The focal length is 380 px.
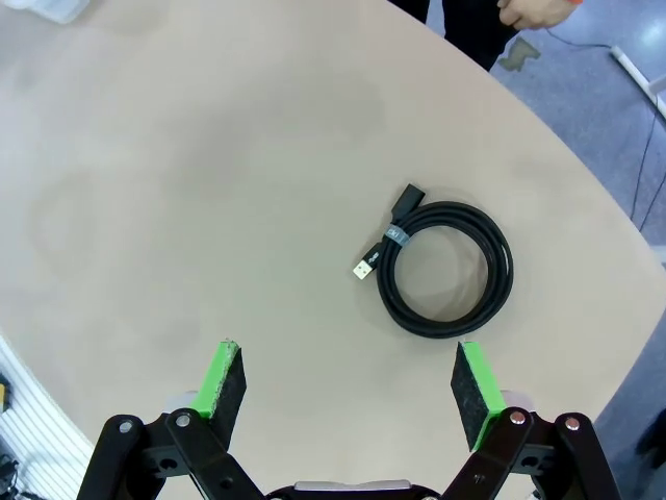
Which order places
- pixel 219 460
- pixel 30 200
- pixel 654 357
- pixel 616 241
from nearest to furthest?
pixel 219 460 < pixel 616 241 < pixel 30 200 < pixel 654 357

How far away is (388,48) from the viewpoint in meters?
0.337

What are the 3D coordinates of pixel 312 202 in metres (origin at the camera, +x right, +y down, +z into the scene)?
(-0.020, -0.050, 0.339)

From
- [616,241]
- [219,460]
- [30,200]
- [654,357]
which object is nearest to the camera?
[219,460]

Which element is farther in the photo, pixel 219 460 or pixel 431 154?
pixel 431 154

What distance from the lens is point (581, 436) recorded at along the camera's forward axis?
0.080 m

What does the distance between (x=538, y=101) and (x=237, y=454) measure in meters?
1.455

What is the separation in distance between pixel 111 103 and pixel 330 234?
0.289m

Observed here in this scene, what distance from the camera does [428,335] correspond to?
0.317m

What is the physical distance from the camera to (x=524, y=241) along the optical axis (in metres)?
0.332

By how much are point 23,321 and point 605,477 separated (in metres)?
0.540

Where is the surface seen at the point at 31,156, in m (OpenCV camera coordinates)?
(-0.379, -0.127, 0.351)

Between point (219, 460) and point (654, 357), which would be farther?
point (654, 357)

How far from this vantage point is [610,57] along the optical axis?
1170 mm

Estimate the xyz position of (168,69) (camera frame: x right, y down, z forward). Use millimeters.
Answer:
(-179, -203, 345)

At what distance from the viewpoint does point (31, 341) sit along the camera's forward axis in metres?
0.352

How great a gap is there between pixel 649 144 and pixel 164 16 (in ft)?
5.829

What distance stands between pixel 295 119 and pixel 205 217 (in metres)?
0.125

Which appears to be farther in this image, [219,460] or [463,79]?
[463,79]

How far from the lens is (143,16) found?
13.63 inches

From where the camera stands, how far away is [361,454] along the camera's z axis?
33.7 cm

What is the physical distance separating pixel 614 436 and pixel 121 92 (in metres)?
1.927

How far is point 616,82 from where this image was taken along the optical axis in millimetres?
1172
